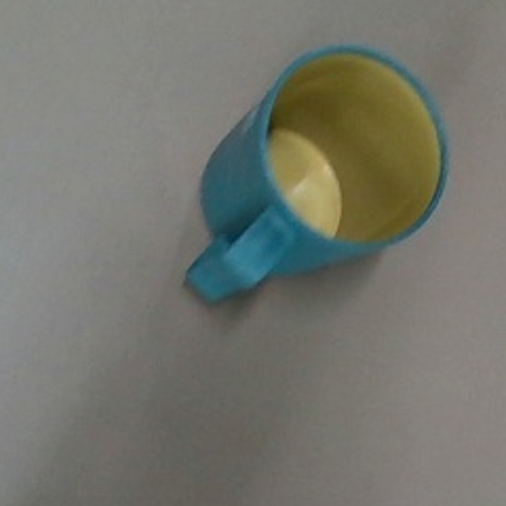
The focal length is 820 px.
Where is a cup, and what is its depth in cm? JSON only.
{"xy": [332, 173], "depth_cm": 41.9}
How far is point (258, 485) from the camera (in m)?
0.397
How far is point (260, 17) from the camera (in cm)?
41.1
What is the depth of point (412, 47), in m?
0.447
